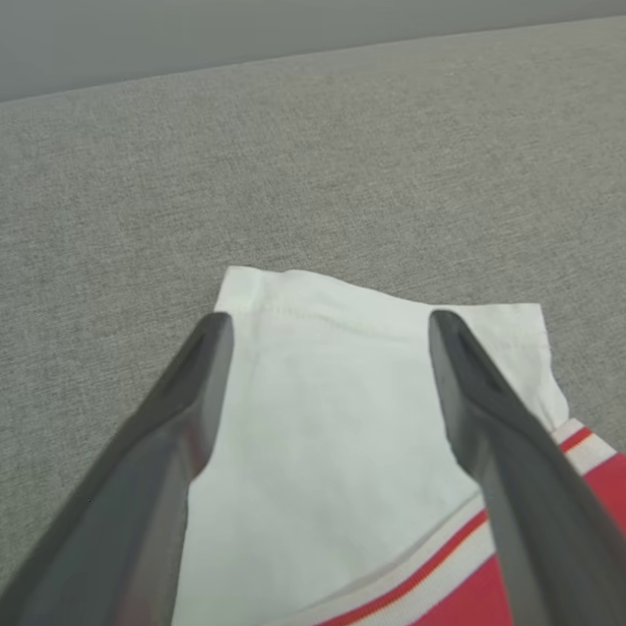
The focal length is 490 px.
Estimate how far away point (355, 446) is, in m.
0.17
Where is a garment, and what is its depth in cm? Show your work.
Position in the image: (332, 480)
Edges: (318, 601), (359, 288)
Size in the image = √((359 − 318)² + (601 − 288)²) = 316 px
True size ≈ 10.7 cm
Distance = focal length × true size / size in the image = 490 × 10.7 / 316 = 16.6 cm
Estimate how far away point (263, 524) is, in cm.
15.8
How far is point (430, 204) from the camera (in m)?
0.23
